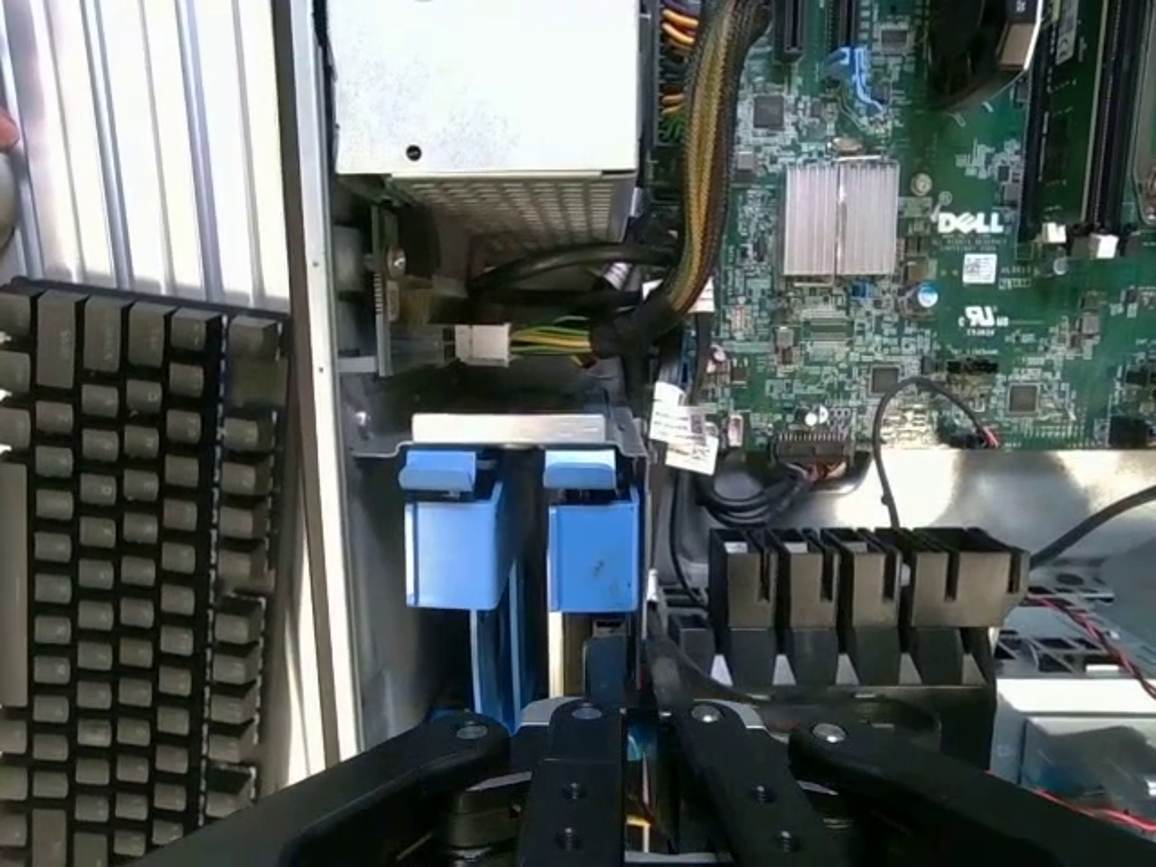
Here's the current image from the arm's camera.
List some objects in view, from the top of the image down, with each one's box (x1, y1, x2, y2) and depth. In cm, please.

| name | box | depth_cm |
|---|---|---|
| green motherboard | [704, 0, 1156, 450] | 28.9 |
| black cooling fan | [928, 0, 1046, 110] | 22.6 |
| black yellow cable bundle | [515, 0, 769, 358] | 19.9 |
| silver heatsink | [782, 159, 900, 278] | 27.8 |
| black computer keyboard | [0, 282, 287, 867] | 29.5 |
| black plastic bracket | [822, 529, 901, 685] | 23.2 |
| black plastic bracket | [710, 529, 778, 690] | 23.5 |
| black plastic bracket | [766, 531, 842, 686] | 23.2 |
| black plastic bracket | [668, 609, 715, 672] | 23.8 |

